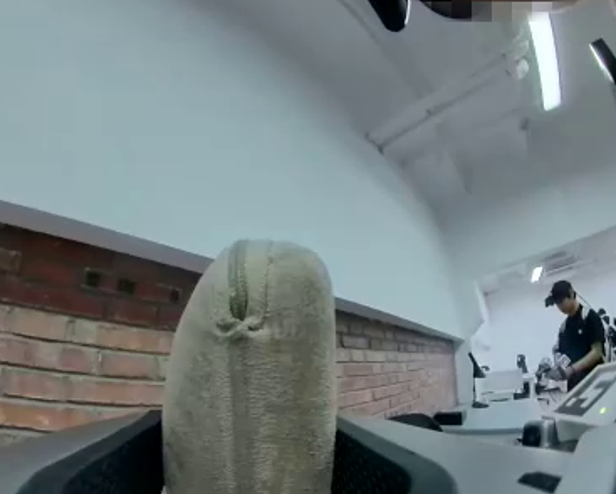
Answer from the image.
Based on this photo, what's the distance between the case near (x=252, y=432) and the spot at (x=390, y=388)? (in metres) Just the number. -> 1.363
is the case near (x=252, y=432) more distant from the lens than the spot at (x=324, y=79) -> no
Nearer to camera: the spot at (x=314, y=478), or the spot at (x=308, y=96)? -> spot at (x=314, y=478)
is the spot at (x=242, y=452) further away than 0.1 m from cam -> no
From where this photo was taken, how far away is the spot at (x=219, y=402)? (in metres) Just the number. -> 0.064
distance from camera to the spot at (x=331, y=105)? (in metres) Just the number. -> 1.549
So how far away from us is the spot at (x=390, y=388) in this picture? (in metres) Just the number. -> 1.180
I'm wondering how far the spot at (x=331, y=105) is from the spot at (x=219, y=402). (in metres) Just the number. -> 1.758
